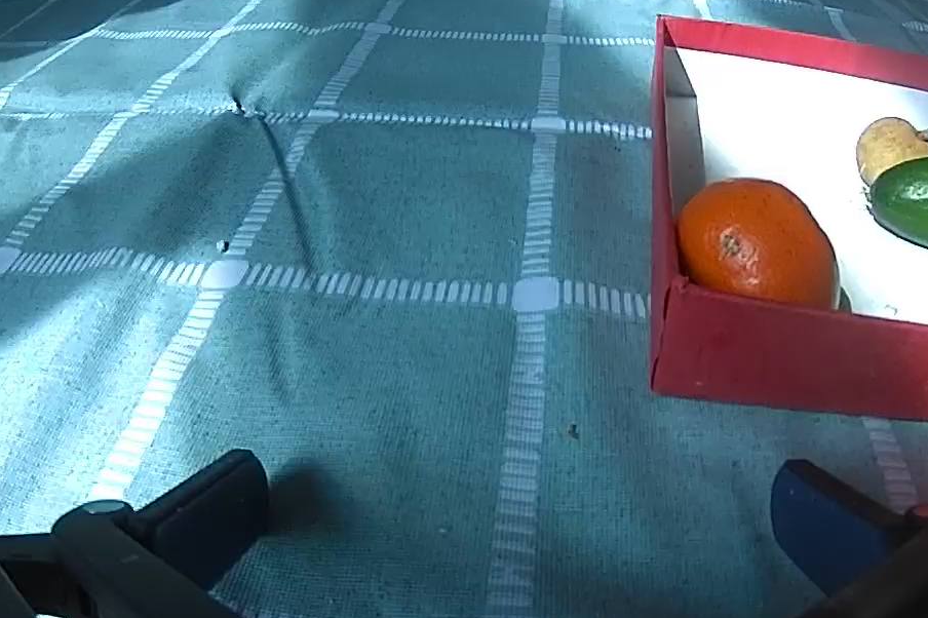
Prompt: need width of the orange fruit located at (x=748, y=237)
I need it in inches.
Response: 1.5 in

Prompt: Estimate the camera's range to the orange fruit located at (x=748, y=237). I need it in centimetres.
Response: 16.3 cm

